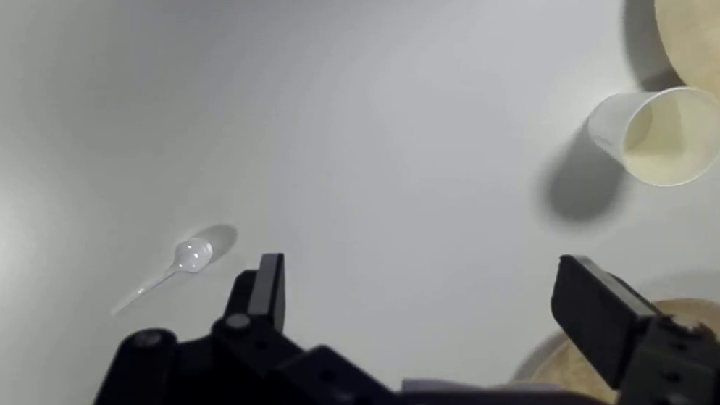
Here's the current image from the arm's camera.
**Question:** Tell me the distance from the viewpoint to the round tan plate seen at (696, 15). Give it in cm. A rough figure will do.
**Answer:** The round tan plate seen at (696, 15) sits about 45 cm away.

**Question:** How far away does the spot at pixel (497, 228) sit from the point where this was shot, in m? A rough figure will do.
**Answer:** It's 0.52 m away.

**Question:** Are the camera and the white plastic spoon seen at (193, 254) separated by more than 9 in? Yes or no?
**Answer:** Yes.

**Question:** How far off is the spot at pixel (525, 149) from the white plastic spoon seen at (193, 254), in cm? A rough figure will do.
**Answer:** Straight line: 36 cm.

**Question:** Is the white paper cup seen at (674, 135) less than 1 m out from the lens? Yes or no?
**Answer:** Yes.

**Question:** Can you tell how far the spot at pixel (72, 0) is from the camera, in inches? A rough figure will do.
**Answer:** The camera is 18 in from the spot at pixel (72, 0).

